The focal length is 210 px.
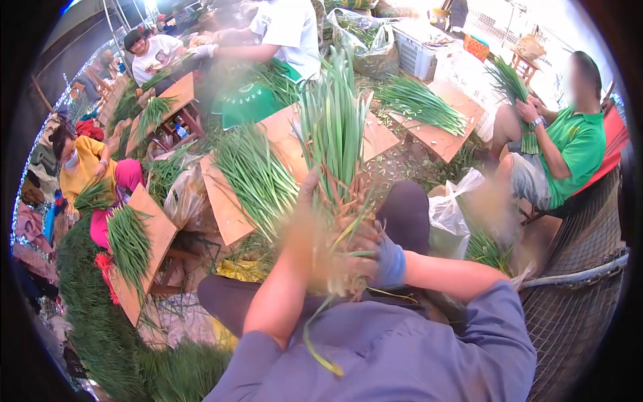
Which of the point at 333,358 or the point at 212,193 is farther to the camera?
the point at 212,193

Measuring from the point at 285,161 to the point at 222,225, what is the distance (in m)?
0.30

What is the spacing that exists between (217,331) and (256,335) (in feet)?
2.85

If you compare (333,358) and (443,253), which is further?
(443,253)

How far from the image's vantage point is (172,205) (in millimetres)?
721

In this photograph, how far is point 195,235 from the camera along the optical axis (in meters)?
1.00

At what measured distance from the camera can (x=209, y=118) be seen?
1.30m

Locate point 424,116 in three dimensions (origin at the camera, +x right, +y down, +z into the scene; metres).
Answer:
(0.476, -0.362, 0.820)

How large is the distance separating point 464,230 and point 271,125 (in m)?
0.76

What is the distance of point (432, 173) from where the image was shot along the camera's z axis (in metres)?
1.01

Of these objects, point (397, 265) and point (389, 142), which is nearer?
point (397, 265)

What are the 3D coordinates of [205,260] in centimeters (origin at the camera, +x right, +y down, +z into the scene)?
(-64.9, 36.7, 97.9)

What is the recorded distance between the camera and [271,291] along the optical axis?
324mm

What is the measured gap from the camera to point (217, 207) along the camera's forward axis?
63.8 cm

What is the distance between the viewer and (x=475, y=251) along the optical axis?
1.962 ft

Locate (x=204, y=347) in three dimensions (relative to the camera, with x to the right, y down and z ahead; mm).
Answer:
(-641, 836, 758)

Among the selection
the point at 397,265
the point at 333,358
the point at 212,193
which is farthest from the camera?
the point at 212,193

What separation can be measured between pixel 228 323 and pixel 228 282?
14.5 cm

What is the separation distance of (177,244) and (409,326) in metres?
1.25

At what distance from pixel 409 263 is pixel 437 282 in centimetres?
7.1

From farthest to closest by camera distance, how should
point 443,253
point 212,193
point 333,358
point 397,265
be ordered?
point 212,193, point 443,253, point 397,265, point 333,358

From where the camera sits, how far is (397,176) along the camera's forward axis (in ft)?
3.46

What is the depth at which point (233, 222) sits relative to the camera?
61.7 centimetres
